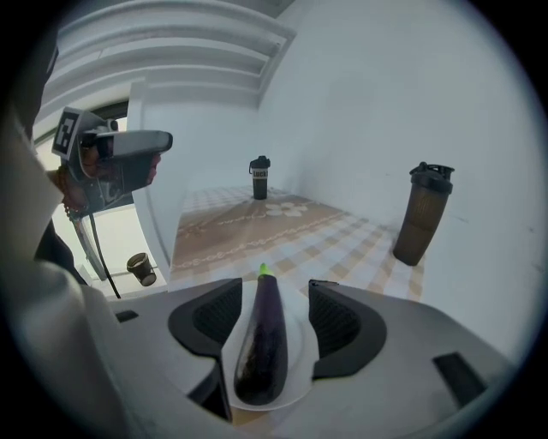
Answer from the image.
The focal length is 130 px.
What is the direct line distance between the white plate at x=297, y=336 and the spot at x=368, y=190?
Around 521 mm.
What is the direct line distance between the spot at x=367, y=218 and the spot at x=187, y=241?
Around 623 mm.
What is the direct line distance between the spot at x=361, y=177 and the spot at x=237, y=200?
Around 586 mm.
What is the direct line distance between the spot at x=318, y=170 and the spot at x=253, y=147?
Around 736 mm.
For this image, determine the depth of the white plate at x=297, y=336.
Around 115 mm.
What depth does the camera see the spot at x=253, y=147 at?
Around 1081 mm.
